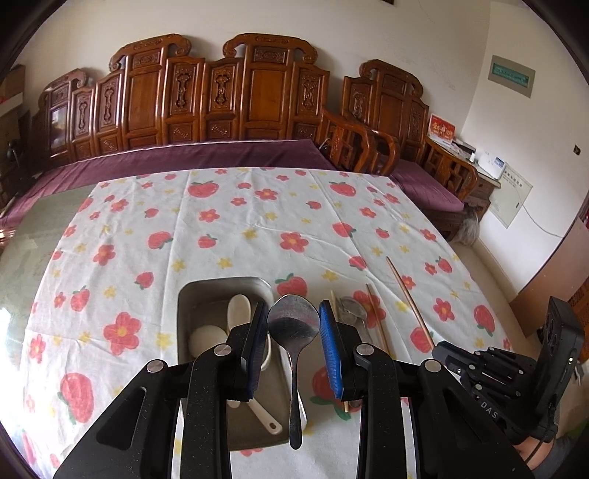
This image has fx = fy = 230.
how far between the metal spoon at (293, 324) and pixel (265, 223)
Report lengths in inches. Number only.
14.0

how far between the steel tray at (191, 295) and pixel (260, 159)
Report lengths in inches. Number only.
31.7

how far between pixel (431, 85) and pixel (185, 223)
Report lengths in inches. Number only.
72.5

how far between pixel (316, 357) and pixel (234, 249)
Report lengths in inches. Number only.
9.1

